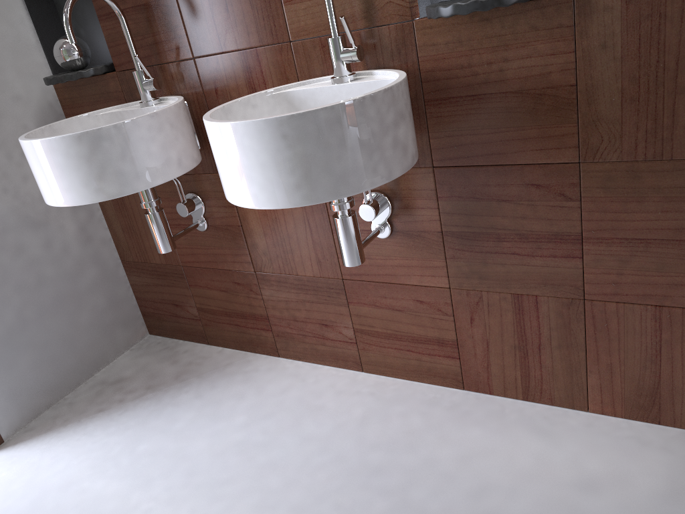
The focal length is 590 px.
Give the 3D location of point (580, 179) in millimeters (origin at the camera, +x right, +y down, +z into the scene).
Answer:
(485, -159, 1209)

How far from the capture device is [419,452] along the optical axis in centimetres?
144

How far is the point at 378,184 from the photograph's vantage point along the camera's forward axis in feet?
3.58

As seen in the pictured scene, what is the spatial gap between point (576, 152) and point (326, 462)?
923mm

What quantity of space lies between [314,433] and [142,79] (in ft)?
3.47

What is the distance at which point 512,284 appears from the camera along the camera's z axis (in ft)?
4.56

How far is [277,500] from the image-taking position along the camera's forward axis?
1.39m

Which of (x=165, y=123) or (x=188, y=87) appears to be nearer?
(x=165, y=123)

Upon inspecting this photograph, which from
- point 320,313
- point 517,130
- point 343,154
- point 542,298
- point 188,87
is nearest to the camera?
point 343,154

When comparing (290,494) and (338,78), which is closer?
(338,78)

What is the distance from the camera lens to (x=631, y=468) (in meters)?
1.27

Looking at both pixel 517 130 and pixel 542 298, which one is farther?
pixel 542 298

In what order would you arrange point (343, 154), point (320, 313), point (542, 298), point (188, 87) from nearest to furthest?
point (343, 154) → point (542, 298) → point (188, 87) → point (320, 313)

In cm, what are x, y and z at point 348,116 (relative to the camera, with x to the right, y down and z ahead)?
(1, -24, 102)

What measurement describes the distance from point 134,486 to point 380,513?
66cm

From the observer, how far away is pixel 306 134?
40.1 inches

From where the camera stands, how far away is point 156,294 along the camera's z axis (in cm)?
213

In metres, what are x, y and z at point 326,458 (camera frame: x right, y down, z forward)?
(-0.04, 0.50, 1.48)

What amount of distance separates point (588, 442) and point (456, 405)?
0.33 m

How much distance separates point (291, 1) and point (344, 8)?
0.14 meters

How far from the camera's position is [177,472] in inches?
60.8

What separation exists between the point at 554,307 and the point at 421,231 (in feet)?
1.17

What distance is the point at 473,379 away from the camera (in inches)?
62.1
